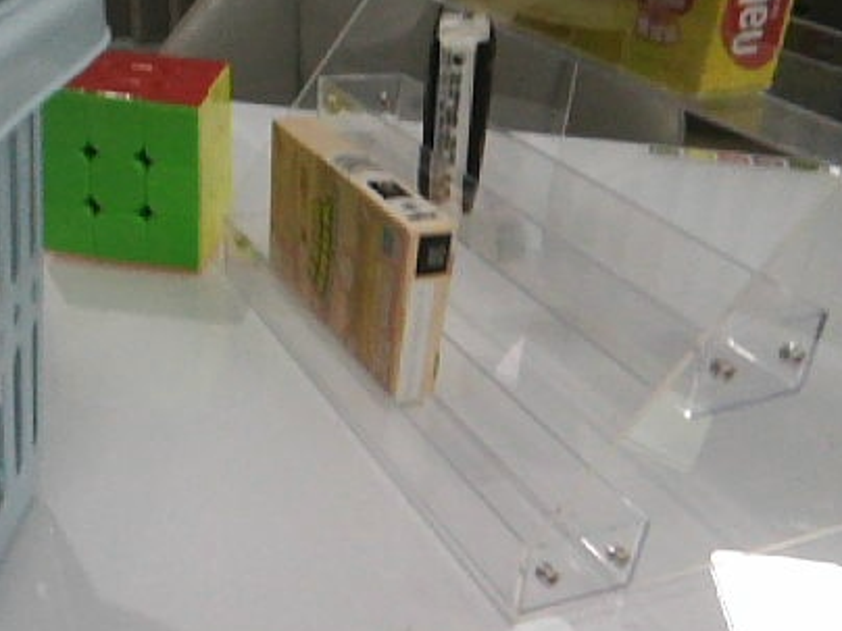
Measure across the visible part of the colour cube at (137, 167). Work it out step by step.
Physical span ≈ 12.0 cm
Edges: (137, 53), (137, 265)
Span in the image = 265 − 53 = 212 px
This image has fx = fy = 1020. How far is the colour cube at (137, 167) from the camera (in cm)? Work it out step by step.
Depth = focal length × physical span ÷ span in the image = 1020 × 12.0 ÷ 212 = 57.7 cm
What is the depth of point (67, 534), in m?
0.38
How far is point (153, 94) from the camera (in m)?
0.53
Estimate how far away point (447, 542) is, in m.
0.40
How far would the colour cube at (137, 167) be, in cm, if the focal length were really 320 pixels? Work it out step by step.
Depth = focal length × physical span ÷ span in the image = 320 × 12.0 ÷ 212 = 18.1 cm
